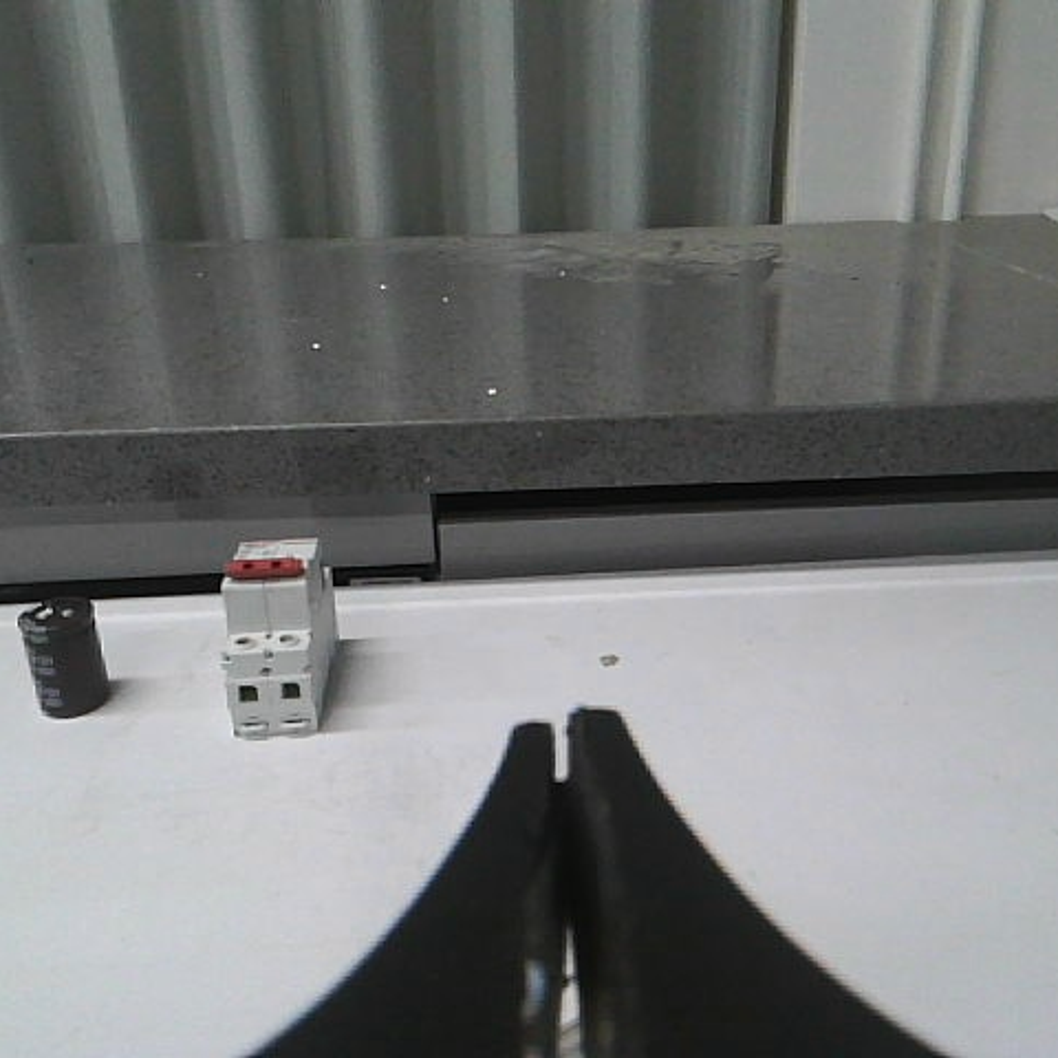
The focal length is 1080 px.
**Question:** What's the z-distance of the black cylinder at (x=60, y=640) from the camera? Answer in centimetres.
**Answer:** roughly 46.5 centimetres

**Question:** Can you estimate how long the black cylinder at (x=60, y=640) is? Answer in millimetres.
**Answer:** roughly 52 millimetres

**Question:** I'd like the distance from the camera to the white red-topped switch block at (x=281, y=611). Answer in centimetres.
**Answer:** roughly 45.6 centimetres

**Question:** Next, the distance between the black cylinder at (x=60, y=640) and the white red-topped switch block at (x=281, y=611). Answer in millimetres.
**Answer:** roughly 97 millimetres

